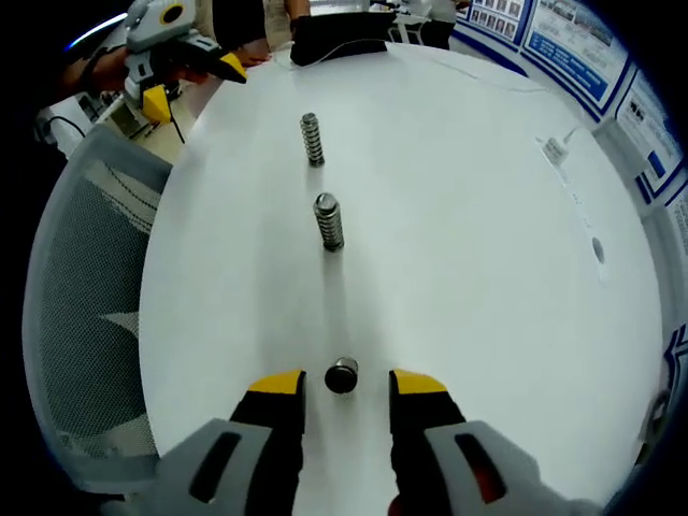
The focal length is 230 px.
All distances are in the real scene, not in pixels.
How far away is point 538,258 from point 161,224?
418mm

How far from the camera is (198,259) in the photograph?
0.590 ft

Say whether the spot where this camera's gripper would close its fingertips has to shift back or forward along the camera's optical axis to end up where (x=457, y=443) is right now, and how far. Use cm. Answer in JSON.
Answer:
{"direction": "back", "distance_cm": 8.1}

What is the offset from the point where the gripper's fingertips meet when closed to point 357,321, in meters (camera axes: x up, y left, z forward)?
(0.021, -0.003, 0.035)

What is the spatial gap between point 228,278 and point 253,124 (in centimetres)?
22.1

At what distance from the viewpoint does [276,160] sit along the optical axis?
21.7cm

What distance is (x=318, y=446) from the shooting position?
0.417 ft

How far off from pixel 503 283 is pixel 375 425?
0.517 feet

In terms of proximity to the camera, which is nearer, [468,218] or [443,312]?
[443,312]

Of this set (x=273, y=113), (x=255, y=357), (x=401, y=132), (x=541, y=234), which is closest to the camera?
(x=255, y=357)

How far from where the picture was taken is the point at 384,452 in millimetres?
125

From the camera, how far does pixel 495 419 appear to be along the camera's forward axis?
126mm

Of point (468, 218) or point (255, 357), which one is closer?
point (255, 357)

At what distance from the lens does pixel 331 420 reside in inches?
5.32

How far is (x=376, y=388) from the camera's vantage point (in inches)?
5.64

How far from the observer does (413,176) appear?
0.204 metres

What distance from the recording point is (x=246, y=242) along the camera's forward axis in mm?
184

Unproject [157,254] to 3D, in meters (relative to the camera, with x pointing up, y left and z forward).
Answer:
(0.013, 0.210, 0.184)

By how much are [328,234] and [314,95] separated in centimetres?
26.5

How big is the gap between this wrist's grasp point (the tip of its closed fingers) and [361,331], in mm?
36

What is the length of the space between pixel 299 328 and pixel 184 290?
11.9cm

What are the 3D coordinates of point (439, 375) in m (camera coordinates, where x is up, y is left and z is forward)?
(-0.081, -0.067, 0.145)

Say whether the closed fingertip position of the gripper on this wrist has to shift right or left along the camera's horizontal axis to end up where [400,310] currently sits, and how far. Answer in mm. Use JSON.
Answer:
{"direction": "right", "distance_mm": 35}

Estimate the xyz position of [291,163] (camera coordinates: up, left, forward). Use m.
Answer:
(0.106, 0.059, 0.214)

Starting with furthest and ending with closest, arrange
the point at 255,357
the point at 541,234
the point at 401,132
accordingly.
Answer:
the point at 401,132
the point at 541,234
the point at 255,357

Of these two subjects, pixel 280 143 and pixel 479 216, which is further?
pixel 280 143

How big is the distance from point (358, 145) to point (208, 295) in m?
0.211
